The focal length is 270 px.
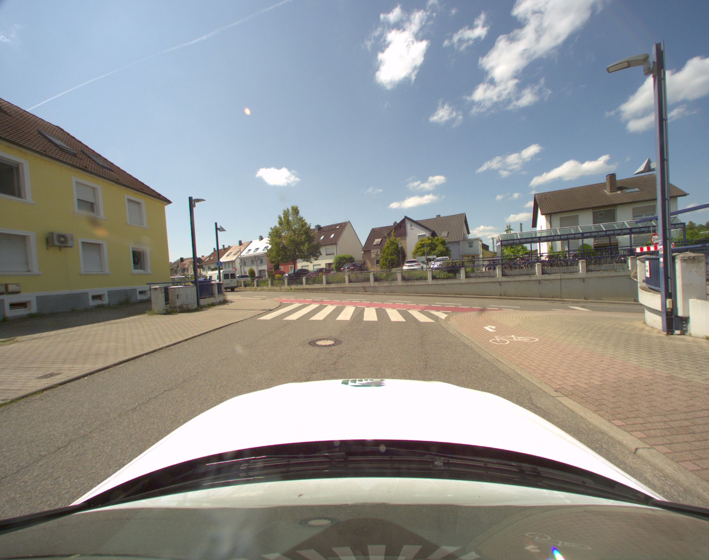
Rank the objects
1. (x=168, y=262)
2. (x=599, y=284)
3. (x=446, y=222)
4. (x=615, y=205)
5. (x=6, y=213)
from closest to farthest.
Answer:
(x=6, y=213), (x=599, y=284), (x=168, y=262), (x=615, y=205), (x=446, y=222)

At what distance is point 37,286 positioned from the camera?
11515mm

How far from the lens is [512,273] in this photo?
19.8m

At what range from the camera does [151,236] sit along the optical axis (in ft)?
59.5

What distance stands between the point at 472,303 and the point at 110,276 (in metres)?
20.8

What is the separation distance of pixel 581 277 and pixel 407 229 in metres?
27.1

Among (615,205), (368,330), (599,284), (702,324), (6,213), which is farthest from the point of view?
(615,205)

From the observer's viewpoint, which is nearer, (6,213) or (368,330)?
(368,330)

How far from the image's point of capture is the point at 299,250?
3037 centimetres

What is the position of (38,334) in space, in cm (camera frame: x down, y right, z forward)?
(153, -882, 730)

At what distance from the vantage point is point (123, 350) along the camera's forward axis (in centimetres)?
572

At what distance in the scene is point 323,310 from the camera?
474 inches

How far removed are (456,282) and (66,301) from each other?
23145 mm

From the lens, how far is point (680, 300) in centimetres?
505

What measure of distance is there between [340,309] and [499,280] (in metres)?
13.6

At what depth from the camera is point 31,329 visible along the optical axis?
8.46 meters

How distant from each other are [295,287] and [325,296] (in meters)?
8.21

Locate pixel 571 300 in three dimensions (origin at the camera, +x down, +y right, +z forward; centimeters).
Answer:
(146, 1442, 1802)

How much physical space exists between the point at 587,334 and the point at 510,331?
150 cm

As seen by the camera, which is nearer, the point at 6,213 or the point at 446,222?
the point at 6,213

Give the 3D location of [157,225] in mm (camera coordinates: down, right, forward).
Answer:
(-3676, -14319, 18825)

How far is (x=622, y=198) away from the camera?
30723mm

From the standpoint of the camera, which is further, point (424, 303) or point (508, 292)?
point (508, 292)
